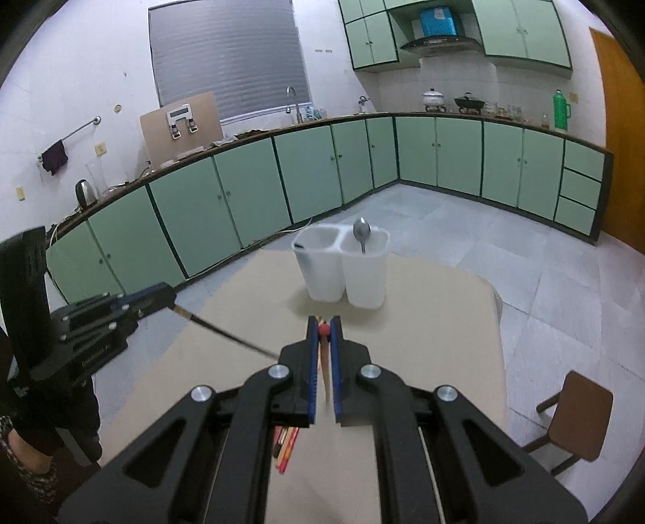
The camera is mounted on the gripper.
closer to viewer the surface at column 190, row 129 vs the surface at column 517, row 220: The surface at column 190, row 129
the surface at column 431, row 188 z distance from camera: 2.2 m
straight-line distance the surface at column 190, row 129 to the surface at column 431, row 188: 2.2 m
